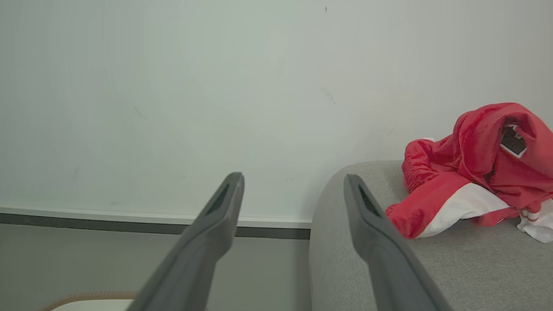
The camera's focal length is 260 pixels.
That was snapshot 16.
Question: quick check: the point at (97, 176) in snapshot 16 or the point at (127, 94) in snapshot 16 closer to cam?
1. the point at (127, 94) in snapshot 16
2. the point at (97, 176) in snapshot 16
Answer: 1

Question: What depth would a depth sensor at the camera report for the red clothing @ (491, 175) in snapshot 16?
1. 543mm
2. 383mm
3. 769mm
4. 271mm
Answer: 4

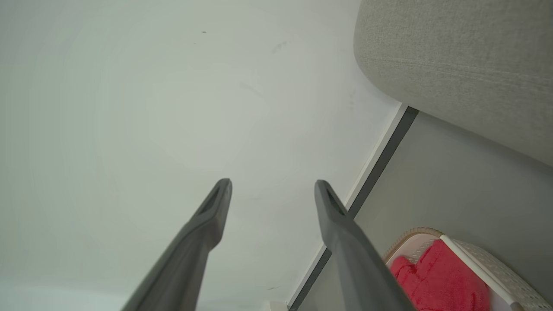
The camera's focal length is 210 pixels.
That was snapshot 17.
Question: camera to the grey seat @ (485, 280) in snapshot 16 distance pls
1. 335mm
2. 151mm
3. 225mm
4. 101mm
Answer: 3

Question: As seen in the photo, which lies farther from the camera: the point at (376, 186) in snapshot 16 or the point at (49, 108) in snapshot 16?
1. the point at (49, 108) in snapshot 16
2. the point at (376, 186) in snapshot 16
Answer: 1

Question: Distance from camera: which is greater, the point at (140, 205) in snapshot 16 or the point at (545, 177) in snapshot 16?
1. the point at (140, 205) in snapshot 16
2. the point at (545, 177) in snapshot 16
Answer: 1

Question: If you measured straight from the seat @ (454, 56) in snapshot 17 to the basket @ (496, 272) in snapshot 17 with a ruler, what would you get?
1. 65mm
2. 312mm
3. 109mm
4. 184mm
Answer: 2

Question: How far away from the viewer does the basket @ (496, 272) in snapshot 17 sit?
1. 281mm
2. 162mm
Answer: 1

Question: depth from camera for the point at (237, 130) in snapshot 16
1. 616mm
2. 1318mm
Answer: 1

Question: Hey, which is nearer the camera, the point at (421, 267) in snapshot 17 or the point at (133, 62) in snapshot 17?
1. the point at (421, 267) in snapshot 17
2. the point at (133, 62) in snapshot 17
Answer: 1

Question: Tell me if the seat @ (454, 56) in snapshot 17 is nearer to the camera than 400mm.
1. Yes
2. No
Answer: 1

